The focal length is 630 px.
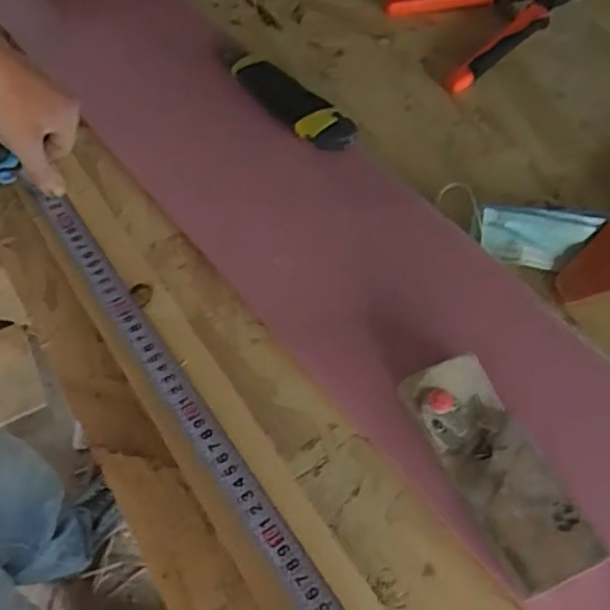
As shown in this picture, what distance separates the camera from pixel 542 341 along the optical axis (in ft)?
1.534

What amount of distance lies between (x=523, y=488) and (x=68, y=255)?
1.225 ft

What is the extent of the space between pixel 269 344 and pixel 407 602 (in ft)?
0.660

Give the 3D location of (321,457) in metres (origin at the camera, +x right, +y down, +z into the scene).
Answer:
(0.011, 0.105, 0.428)

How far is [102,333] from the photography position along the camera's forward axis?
462mm

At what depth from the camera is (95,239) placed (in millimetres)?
504

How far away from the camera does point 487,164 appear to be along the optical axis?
1.833 feet

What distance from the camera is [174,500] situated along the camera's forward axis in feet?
1.358

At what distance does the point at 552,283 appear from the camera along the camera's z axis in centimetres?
48.8

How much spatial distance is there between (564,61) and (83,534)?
973mm

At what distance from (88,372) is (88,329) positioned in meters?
0.036

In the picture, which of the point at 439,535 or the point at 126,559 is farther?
the point at 126,559

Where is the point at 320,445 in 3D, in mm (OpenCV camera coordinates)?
(10, 98, 432)

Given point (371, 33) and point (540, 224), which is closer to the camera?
point (540, 224)

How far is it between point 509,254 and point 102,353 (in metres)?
0.324

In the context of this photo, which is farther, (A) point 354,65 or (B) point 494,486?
(A) point 354,65

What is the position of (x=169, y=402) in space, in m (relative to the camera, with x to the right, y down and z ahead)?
(-0.094, 0.068, 0.428)

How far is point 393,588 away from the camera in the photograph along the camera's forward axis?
38.6 centimetres

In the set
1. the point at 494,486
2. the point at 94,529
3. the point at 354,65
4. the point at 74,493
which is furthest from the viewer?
the point at 74,493

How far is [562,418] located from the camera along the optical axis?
18.20 inches

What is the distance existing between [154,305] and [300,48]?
332 millimetres

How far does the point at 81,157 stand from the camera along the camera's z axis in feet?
1.846

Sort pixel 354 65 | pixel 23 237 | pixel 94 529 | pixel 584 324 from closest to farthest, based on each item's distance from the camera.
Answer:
pixel 584 324 → pixel 23 237 → pixel 354 65 → pixel 94 529
